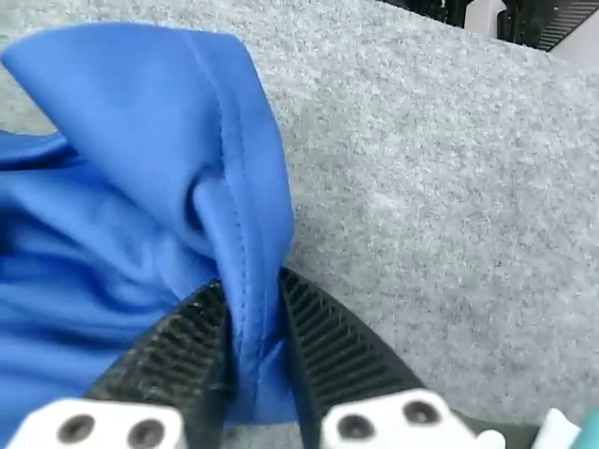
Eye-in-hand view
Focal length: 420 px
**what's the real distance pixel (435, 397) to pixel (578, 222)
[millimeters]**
Approximately 161 millimeters.

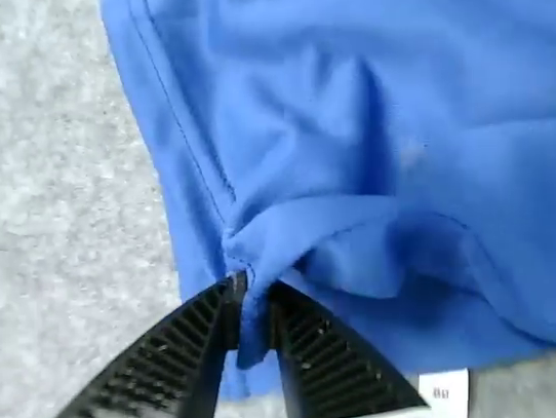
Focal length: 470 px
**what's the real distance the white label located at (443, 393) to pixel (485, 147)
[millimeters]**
Approximately 68 millimeters.

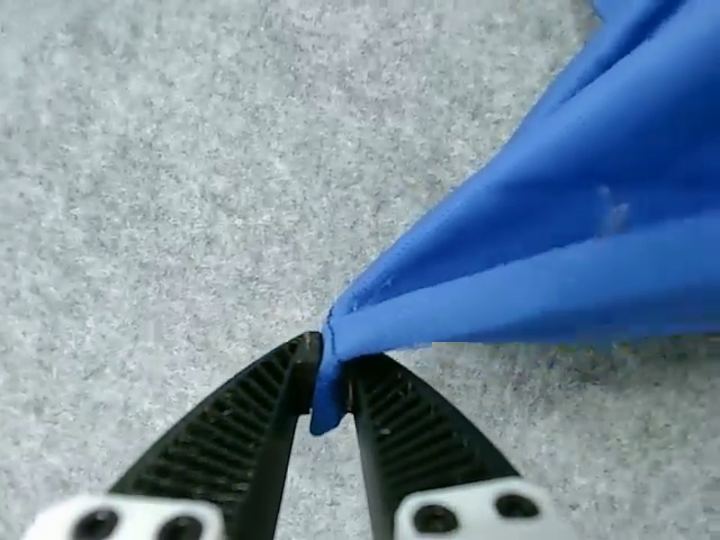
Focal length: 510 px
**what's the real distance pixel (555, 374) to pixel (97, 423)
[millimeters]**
Approximately 184 millimeters.

